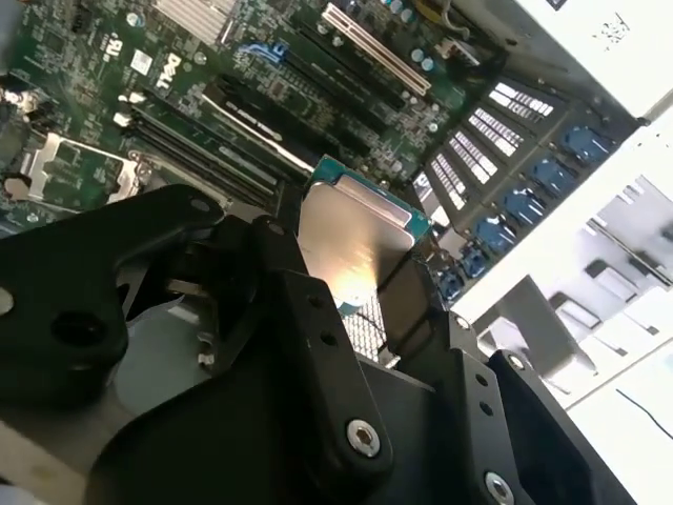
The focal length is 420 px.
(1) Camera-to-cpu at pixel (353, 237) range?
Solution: 14.3 centimeters
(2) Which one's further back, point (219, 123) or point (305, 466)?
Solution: point (219, 123)
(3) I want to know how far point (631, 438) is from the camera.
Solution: 56.2 centimeters
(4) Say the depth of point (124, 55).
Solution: 28.9 centimeters
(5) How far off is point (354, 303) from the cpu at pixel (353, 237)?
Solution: 2.9 centimeters
